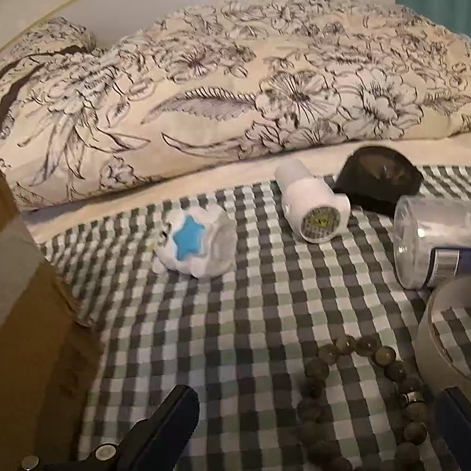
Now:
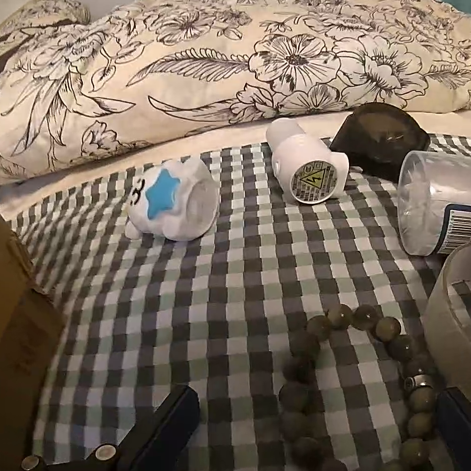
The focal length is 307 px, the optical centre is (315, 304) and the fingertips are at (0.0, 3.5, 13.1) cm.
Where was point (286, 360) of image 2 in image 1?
[302, 381]
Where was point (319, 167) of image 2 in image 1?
[324, 211]
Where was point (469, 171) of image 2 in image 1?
[455, 210]
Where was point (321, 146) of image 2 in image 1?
[325, 190]
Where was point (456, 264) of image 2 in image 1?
[441, 297]
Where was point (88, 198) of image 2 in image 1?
[111, 232]
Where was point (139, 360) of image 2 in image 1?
[176, 382]
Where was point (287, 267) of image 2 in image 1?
[300, 302]
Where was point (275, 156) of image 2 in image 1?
[285, 199]
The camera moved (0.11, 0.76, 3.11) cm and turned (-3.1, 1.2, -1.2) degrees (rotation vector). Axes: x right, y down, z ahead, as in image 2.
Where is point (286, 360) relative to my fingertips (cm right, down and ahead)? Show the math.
In image 1: (302, 381)
Lens distortion: small
Corrected for the turn = (302, 381) rotated by (3.1, -1.2, 1.2) degrees = (294, 363)
Shift in x = 294 - 286 = 8 px, too small to triangulate
Estimated depth ≈ 13.0 cm
Right of the camera = (x - centre x) × depth / focal length = (286 - 315) × 13.0 / 307 = -1.2 cm
Down from the camera = (y - centre y) × depth / focal length = (360 - 304) × 13.0 / 307 = 2.4 cm
From the fingertips = (right, down, depth) - fingertips = (-1.2, 2.4, 13.0) - (0.0, 3.5, 13.1) = (-1.2, -1.1, -0.1) cm
Between the fingers? maybe
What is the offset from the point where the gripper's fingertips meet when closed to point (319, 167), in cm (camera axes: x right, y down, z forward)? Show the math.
In image 1: (324, 211)
Lens distortion: too large to triangulate
Estimated depth ≈ 18.3 cm
Right of the camera ≈ 0.3 cm
Down from the camera ≈ -8.8 cm
From the fingertips = (right, down, depth) - fingertips = (0.3, -8.8, 18.3) - (0.0, 3.5, 13.1) = (0.3, -12.3, 5.2) cm
Between the fingers? no
